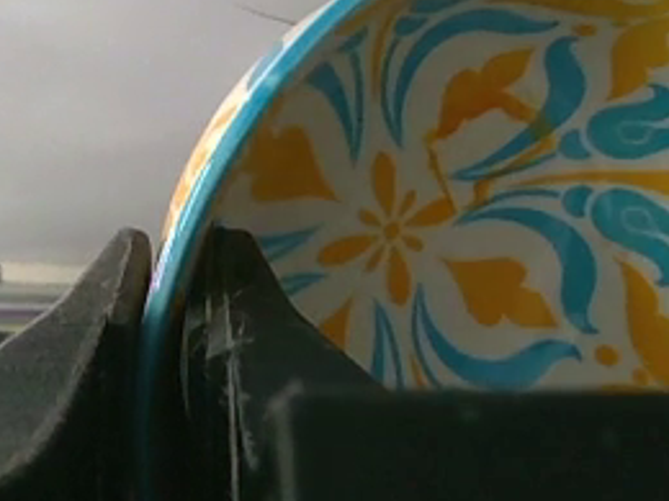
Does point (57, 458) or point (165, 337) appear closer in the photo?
point (57, 458)

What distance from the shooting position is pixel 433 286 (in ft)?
0.580

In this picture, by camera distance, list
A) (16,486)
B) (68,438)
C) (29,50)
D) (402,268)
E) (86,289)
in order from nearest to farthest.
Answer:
(16,486) → (68,438) → (86,289) → (402,268) → (29,50)

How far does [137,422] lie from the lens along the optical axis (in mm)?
114

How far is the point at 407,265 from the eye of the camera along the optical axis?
174 mm

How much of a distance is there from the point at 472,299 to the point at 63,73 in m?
0.578

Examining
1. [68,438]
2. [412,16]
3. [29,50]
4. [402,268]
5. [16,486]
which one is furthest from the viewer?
[29,50]

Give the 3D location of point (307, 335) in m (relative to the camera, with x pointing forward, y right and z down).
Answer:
(0.100, -0.003, 0.008)

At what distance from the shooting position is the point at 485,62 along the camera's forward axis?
0.544 feet

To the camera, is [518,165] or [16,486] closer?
[16,486]

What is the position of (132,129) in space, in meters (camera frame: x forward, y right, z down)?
(0.760, -0.155, -0.092)

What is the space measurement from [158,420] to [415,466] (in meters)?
0.085

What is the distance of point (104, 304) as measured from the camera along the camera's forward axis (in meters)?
0.106

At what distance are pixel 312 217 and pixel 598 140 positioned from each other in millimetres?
54

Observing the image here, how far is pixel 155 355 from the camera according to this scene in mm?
114

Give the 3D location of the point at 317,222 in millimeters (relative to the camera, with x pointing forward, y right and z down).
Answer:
(162, -3, -5)

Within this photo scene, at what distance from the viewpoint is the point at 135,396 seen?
0.372 feet

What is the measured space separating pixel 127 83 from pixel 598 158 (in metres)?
0.584

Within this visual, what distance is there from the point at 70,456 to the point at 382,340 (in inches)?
4.16

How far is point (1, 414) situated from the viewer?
7.7cm

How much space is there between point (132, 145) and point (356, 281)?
2.076ft

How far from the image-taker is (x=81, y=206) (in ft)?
2.725

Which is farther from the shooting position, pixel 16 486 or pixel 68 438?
pixel 68 438
